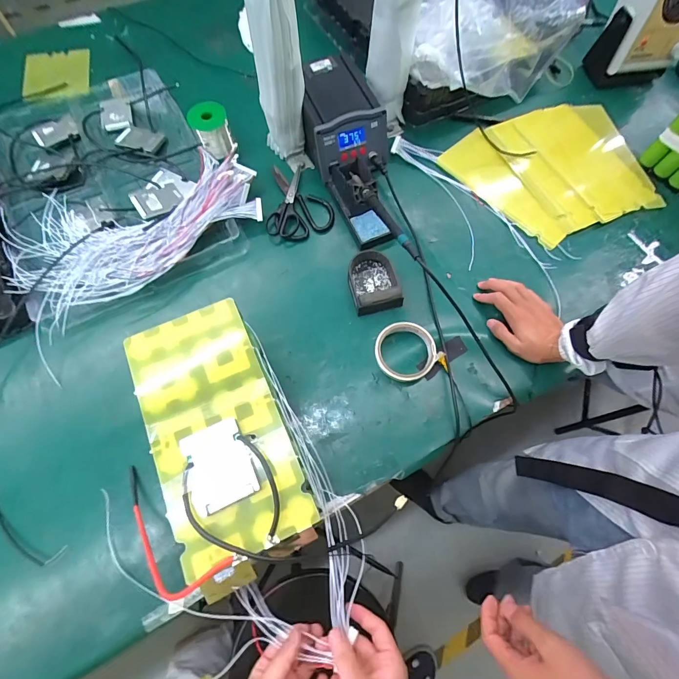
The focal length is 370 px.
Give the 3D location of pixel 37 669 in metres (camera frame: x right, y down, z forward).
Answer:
(-0.348, 0.381, 0.422)

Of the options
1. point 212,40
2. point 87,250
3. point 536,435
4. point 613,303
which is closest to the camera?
point 613,303

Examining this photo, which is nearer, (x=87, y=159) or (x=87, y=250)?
(x=87, y=250)

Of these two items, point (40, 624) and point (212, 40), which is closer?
point (40, 624)

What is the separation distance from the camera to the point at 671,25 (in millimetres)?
707

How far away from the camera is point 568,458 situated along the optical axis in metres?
0.549

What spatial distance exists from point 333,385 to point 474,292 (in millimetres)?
283

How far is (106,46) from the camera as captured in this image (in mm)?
851

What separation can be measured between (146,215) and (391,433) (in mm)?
545

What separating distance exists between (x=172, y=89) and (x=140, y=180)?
236mm

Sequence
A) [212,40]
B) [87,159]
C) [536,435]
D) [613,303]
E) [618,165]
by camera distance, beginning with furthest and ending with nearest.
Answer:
[536,435], [618,165], [212,40], [87,159], [613,303]

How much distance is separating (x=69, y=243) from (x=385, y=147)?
0.572m

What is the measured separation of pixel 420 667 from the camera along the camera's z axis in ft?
3.218

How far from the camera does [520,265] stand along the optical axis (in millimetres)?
625

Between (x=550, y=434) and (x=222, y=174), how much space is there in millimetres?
1271

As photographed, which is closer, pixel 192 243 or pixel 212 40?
pixel 192 243

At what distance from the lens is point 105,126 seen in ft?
2.406

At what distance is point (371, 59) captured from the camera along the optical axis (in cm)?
66.0

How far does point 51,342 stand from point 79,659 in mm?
422

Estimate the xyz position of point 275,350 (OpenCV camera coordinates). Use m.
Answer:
(-0.101, 0.017, 0.575)

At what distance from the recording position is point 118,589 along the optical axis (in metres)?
0.460

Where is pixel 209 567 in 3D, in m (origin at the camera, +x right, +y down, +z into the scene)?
(-0.124, 0.218, 0.349)

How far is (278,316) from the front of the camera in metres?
0.607
